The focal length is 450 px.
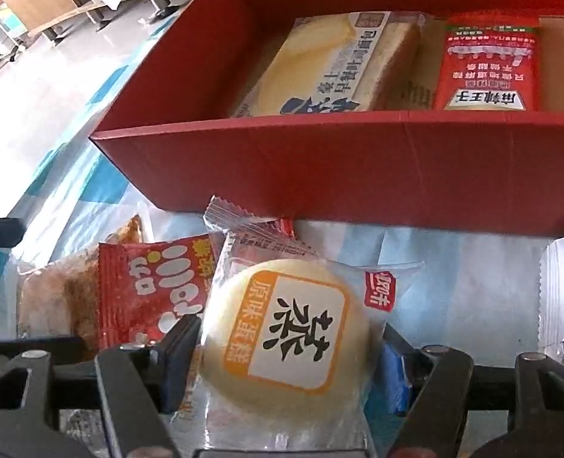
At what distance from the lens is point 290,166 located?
0.609ft

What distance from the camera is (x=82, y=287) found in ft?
0.671

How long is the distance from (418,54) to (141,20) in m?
1.202

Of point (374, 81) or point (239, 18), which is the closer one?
point (374, 81)

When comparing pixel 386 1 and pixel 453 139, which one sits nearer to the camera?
pixel 453 139

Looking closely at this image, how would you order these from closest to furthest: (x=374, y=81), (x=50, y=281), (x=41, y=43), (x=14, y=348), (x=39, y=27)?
(x=14, y=348) → (x=50, y=281) → (x=374, y=81) → (x=39, y=27) → (x=41, y=43)

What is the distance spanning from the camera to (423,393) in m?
0.075

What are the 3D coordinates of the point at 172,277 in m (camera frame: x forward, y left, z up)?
(0.208, 0.052, -0.023)

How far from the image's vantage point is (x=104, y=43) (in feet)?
4.377

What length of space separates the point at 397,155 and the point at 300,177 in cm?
4.7

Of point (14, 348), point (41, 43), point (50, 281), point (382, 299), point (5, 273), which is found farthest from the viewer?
point (41, 43)

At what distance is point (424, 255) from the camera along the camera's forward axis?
0.189 metres

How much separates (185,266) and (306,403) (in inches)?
4.49

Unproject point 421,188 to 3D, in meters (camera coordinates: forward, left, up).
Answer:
(0.170, -0.055, 0.016)

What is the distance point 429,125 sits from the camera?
139 millimetres

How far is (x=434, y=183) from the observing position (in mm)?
164

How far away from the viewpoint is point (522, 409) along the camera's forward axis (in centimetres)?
6.4

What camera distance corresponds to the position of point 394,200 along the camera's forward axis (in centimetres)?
18.3

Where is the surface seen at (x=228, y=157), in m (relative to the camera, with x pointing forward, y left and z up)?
(0.195, 0.024, 0.032)

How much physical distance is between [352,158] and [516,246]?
0.081 metres

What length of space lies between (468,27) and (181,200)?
203mm

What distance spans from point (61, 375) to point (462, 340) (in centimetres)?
14.3

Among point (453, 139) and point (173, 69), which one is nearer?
point (453, 139)
